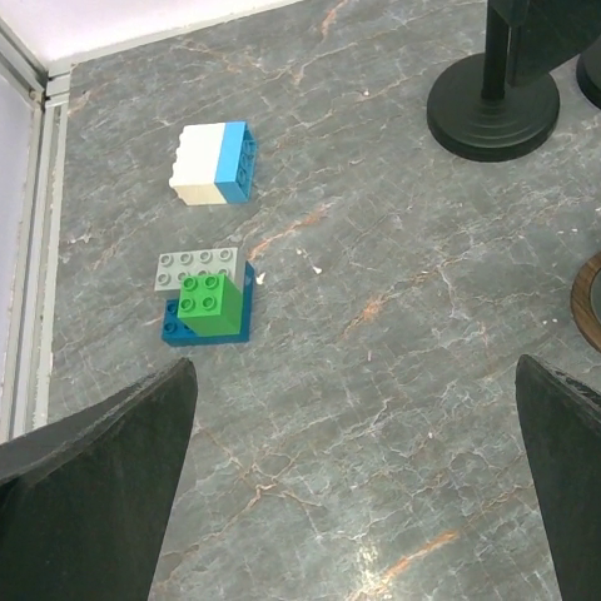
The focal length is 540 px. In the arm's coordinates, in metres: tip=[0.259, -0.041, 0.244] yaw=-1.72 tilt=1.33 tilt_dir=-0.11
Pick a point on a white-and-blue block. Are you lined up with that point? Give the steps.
White-and-blue block: pixel (210, 180)
Going straight down, the gripper lands at: (418, 479)
Error right in the image ≈ -0.157 m
Error up in the image ≈ 0.239 m
Image right, in the arm's axes = (cos(yaw), sin(yaw)) = (cos(-1.72), sin(-1.72)) = (-0.149, -0.989)
Image up, in the arm's axes = (-sin(yaw), cos(yaw)) = (0.989, -0.149)
Move = error right × image right + error up × image up = -0.157 × (-0.149, -0.989) + 0.239 × (0.989, -0.149) = (0.260, 0.120) m
Goal = tip + move = (0.259, -0.041) + (0.260, 0.120) = (0.519, 0.079) m
Distance to move = √(0.260² + 0.120²) = 0.286 m
Lined up (within 0.02 m)? 0.286 ≥ 0.02, so no
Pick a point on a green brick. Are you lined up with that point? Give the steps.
Green brick: pixel (210, 297)
Going straight down, the gripper lands at: (418, 479)
Error right in the image ≈ -0.132 m
Error up in the image ≈ 0.117 m
Image right, in the arm's axes = (cos(yaw), sin(yaw)) = (cos(-1.72), sin(-1.72)) = (-0.149, -0.989)
Image up, in the arm's axes = (-sin(yaw), cos(yaw)) = (0.989, -0.149)
Move = error right × image right + error up × image up = -0.132 × (-0.149, -0.989) + 0.117 × (0.989, -0.149) = (0.135, 0.113) m
Goal = tip + move = (0.259, -0.041) + (0.135, 0.113) = (0.394, 0.072) m
Distance to move = √(0.135² + 0.113²) = 0.176 m
Lined up (within 0.02 m)? 0.176 ≥ 0.02, so no
